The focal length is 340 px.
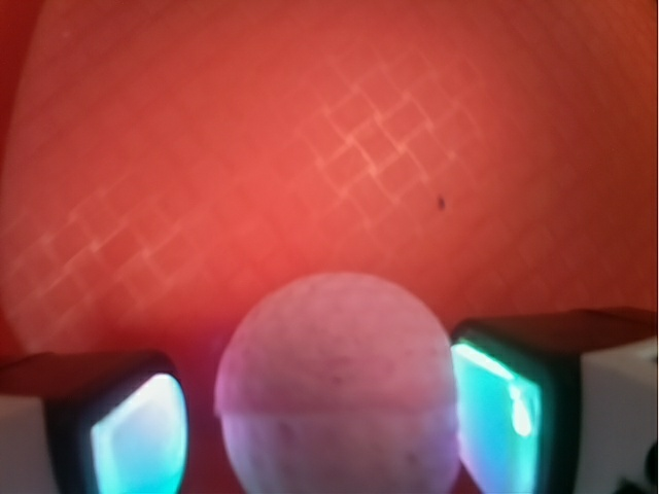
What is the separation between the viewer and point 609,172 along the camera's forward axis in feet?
0.310

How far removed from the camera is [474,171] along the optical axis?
93 mm

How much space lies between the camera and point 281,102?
0.301 ft

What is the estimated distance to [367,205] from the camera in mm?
92

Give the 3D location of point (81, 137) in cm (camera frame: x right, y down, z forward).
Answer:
(-6.4, -3.2, 9.0)

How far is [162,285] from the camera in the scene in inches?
3.57

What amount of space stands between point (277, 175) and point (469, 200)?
53 millimetres

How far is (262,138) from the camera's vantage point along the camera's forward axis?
0.092 meters

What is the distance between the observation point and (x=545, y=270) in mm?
94

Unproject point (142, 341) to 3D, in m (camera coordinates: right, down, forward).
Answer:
(-0.046, 0.024, 0.090)

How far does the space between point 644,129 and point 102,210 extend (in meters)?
0.165

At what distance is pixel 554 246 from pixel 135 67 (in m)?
0.129

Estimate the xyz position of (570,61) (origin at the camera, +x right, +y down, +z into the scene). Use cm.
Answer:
(7.9, -5.8, 9.4)

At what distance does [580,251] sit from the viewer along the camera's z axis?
0.094 meters

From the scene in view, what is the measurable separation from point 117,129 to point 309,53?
0.057 metres

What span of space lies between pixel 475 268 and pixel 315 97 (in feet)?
0.211

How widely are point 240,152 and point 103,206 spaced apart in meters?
0.040

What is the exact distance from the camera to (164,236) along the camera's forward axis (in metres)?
0.091
